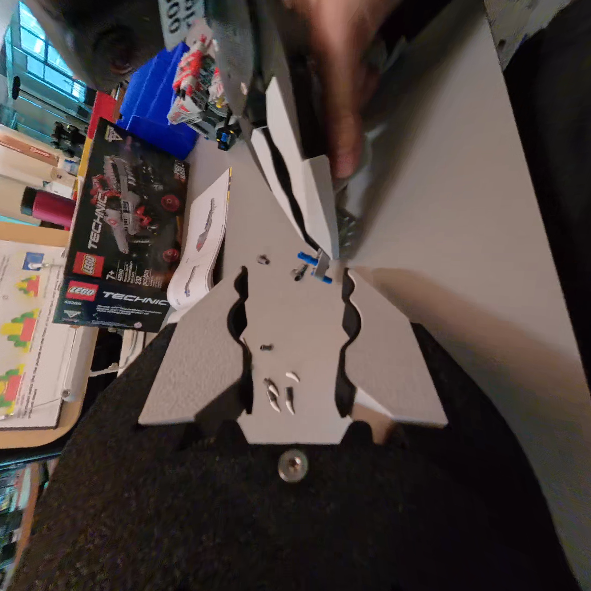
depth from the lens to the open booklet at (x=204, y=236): 37 centimetres.
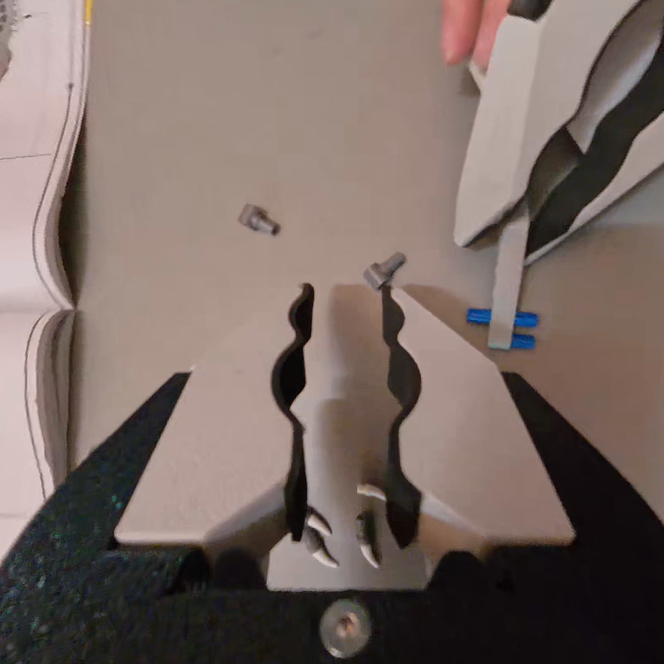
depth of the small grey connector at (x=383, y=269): 17 centimetres.
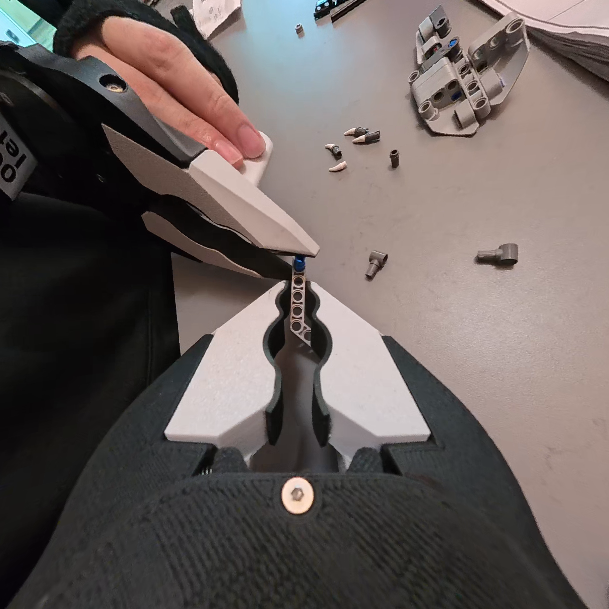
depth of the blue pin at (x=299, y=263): 14 centimetres.
